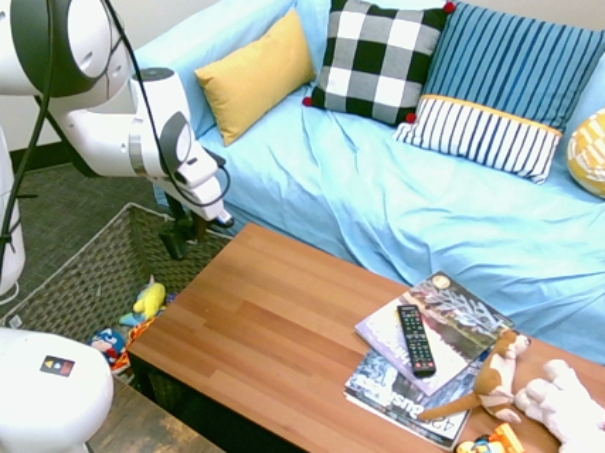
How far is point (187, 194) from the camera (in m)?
1.048
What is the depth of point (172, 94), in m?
0.892
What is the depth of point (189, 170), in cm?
97.8
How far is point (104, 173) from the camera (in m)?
0.891
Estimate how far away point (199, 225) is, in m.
1.113
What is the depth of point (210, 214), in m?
1.023
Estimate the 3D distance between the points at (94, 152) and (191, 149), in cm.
14.8
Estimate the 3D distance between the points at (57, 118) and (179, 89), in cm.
21.5
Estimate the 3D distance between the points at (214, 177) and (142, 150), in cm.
17.0
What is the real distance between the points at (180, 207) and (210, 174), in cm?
17.4
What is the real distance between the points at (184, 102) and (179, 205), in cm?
25.2
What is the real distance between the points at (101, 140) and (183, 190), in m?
0.213
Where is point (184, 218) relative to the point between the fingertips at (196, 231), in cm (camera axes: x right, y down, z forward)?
-2.2, -2.5, -0.5
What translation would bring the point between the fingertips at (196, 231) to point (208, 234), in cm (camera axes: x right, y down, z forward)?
2.8, 0.7, -2.1
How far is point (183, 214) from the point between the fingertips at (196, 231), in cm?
4.3
